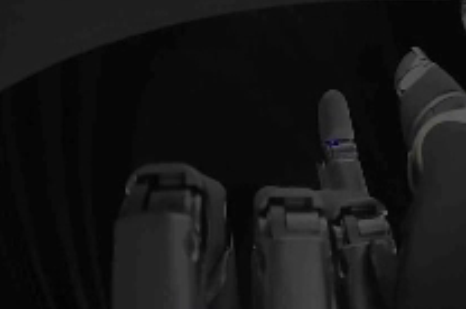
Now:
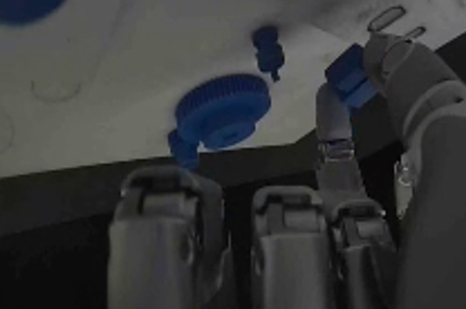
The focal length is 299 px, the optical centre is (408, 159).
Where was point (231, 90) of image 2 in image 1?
out of view
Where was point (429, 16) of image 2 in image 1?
out of view
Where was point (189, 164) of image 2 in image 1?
out of view
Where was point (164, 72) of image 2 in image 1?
out of view
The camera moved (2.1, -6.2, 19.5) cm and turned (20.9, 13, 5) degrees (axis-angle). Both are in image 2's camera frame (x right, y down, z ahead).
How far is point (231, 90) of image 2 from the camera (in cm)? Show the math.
Match in image 1: out of view, so can't triangulate
Depth by eye ≈ 14.9 cm
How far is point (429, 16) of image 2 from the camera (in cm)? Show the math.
Match in image 1: out of view, so can't triangulate
Depth by eye ≈ 18.9 cm
